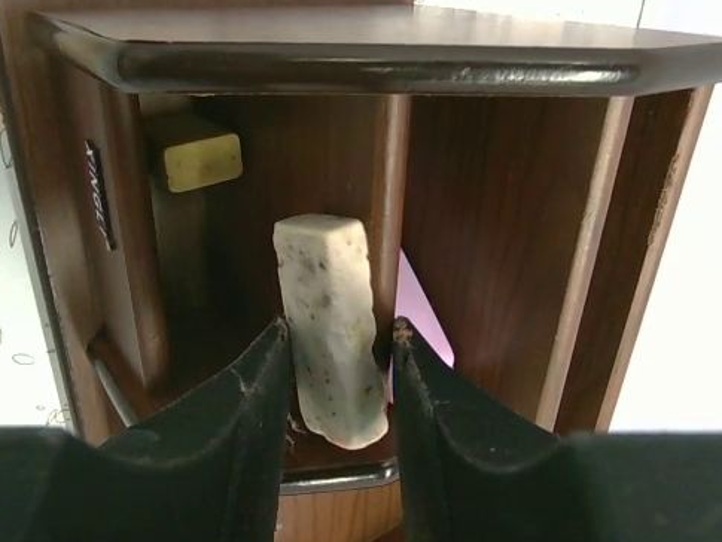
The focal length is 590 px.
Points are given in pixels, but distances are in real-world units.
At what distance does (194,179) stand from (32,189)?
1.95 inches

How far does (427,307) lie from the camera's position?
16.8cm

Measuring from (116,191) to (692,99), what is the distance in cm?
13.5

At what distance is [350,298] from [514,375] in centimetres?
6.0

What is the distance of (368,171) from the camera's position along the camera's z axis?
0.12 metres

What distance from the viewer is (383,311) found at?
0.435ft

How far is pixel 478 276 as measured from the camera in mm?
160

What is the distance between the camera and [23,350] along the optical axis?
7.68 inches

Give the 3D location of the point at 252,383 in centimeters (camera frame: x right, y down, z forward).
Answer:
(-1.8, 1.9, 9.9)

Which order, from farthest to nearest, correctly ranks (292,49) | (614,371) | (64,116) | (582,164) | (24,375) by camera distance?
(24,375), (614,371), (64,116), (582,164), (292,49)

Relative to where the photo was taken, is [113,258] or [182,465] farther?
[113,258]

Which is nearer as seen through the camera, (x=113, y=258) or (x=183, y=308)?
(x=113, y=258)

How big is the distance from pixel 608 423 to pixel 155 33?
170 millimetres

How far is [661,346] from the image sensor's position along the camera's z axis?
0.43 meters

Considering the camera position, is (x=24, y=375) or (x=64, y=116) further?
(x=24, y=375)

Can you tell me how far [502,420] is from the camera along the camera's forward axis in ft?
0.28

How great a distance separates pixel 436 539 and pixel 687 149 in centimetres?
11.9

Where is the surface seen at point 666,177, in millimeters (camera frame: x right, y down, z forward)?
(76, -23, 146)

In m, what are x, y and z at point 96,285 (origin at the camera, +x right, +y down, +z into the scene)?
(-0.080, 0.004, 0.174)

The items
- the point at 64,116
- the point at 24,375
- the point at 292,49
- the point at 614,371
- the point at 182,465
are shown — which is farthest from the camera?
the point at 24,375

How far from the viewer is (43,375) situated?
0.668 ft

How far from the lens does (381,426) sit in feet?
0.47
